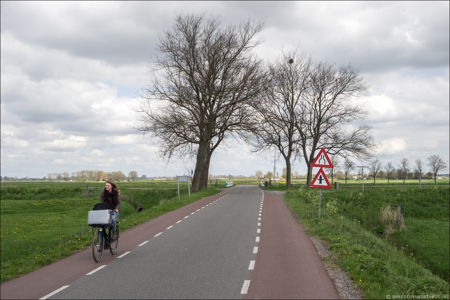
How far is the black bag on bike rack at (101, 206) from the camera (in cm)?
763.5
